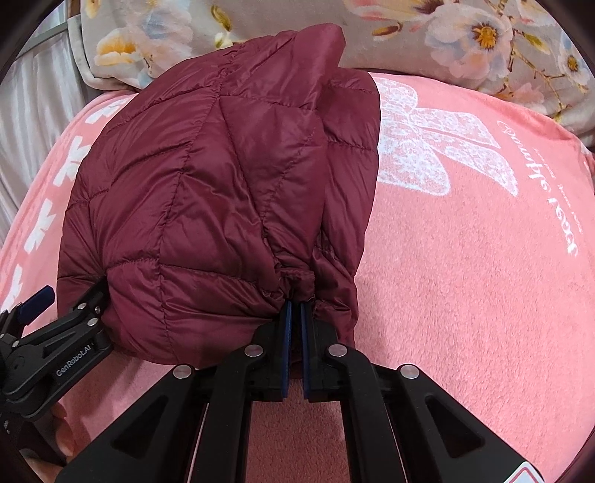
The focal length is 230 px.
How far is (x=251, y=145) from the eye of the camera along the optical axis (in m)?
0.095

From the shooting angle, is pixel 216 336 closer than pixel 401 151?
Yes

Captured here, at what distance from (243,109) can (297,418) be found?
6.29 inches

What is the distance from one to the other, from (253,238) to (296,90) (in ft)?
0.279

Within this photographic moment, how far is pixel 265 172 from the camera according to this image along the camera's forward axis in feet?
0.315

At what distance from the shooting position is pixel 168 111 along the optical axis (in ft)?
0.342

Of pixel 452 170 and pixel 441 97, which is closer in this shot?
pixel 452 170

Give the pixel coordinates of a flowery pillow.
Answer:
[465, 37]

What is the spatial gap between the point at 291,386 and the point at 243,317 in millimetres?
46

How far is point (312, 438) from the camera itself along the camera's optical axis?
8.8 cm

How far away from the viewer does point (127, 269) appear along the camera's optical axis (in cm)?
9.1

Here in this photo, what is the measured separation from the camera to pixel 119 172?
9.6 centimetres

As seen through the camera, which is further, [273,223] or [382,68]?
[382,68]

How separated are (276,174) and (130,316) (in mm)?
102

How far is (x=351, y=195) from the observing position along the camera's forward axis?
111mm

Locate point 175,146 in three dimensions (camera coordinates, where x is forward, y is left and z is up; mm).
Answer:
(94, 61, 52)

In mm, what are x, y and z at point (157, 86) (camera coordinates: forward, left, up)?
(134, 124, 144)

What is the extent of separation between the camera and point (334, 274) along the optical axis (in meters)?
0.108
